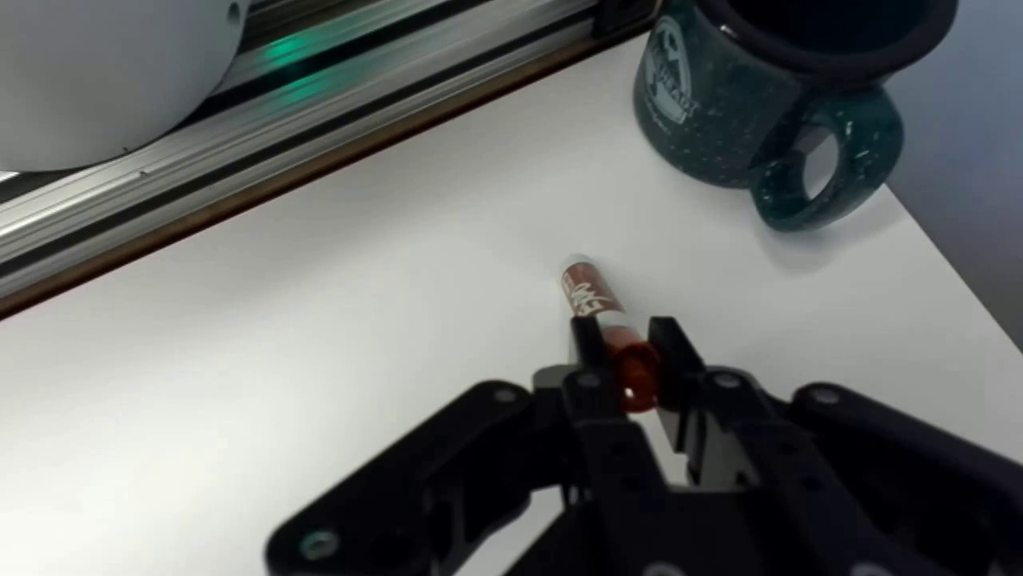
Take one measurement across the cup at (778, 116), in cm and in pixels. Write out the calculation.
Actual size ≈ 11.2 cm
Edge pixels: (635, 116), (901, 116)
Size in pixels = 901 − 635 = 266 px
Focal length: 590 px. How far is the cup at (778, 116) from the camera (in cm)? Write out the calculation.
Depth = focal length × actual size / size in pixels = 590 × 11.2 / 266 = 24.8 cm
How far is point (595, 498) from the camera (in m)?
0.085
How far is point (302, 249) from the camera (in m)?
0.263
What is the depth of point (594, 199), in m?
0.281
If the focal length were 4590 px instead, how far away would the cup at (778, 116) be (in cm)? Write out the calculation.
Depth = focal length × actual size / size in pixels = 4590 × 11.2 / 266 = 193.3 cm
